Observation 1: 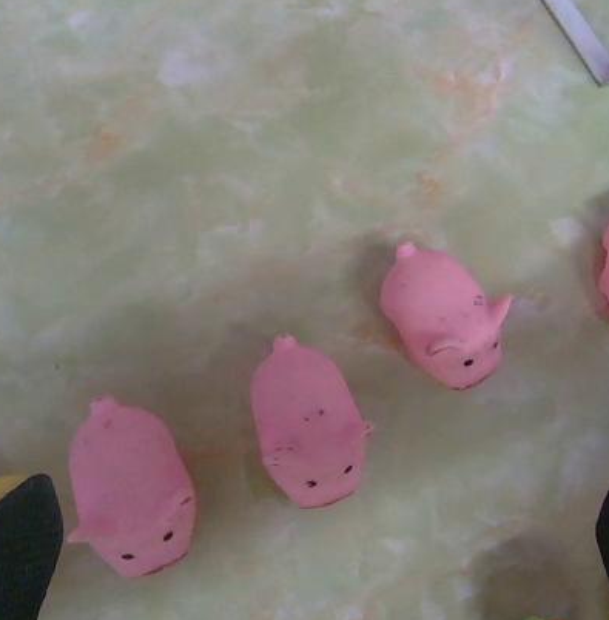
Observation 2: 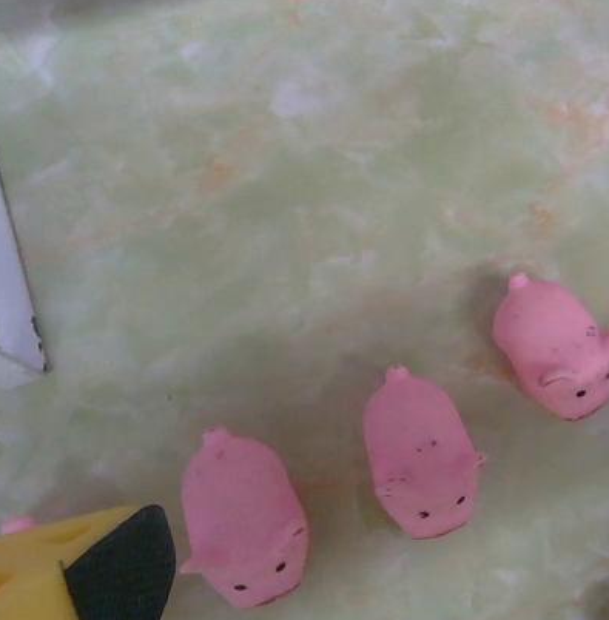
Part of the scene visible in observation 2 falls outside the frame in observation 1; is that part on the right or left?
left
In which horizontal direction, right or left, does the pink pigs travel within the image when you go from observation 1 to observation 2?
right
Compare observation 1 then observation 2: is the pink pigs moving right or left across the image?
right
